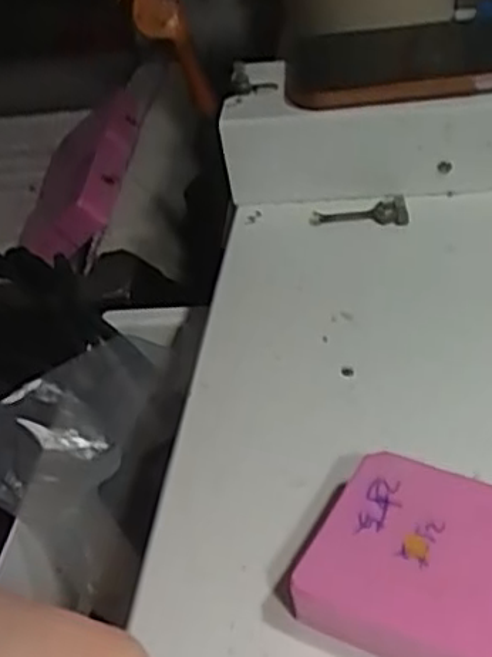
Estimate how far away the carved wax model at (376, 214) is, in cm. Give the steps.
Edge pixels: (313, 212), (408, 212)
Real size ~ 4.5 cm
Apparent size = 408 - 313 = 95 px
Focal length ~ 800 px
Depth = focal length * real size / apparent size = 800 * 4.5 / 95 = 37.9 cm
